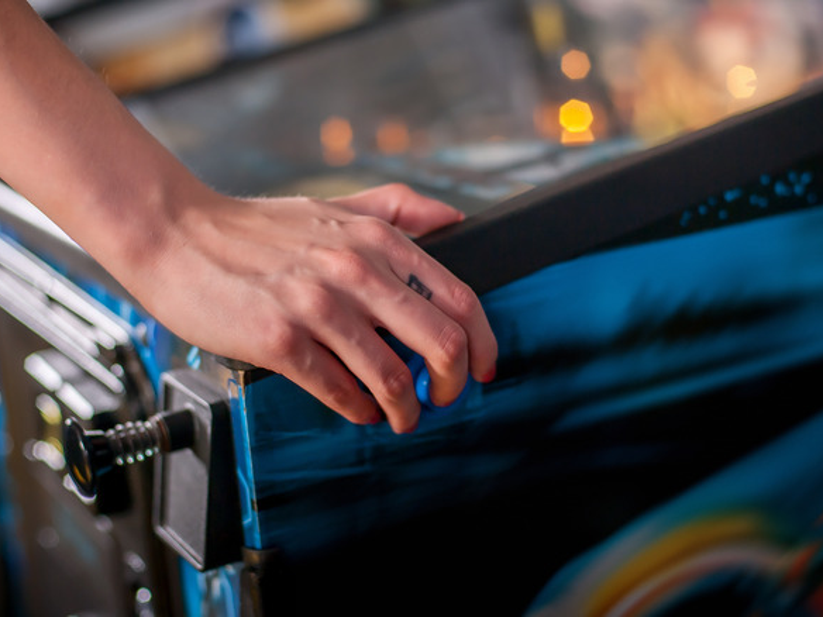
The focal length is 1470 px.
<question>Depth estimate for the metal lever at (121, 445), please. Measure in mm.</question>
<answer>About 609 millimetres</answer>
